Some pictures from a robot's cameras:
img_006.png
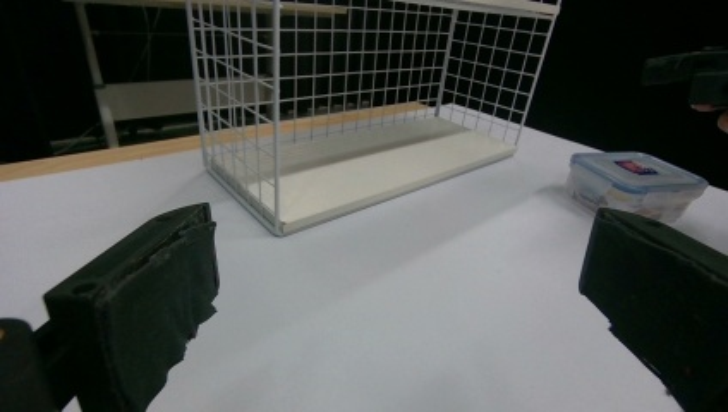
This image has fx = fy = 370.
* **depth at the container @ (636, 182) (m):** 0.377
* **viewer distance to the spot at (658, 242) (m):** 0.070
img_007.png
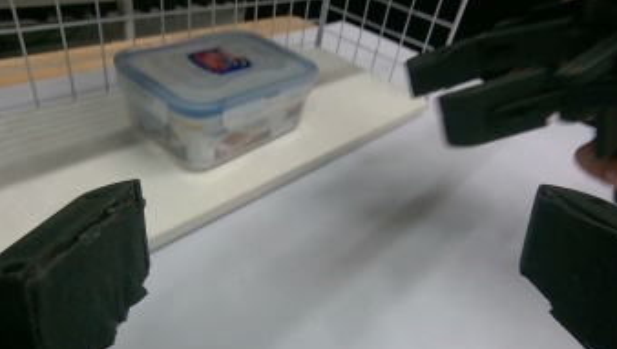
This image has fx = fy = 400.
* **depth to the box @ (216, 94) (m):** 0.238
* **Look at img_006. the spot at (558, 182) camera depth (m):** 0.489
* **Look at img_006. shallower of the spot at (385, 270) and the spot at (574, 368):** spot at (574, 368)
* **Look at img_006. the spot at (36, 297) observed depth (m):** 0.239
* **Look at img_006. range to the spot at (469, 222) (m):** 0.376
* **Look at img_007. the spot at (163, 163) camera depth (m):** 0.258
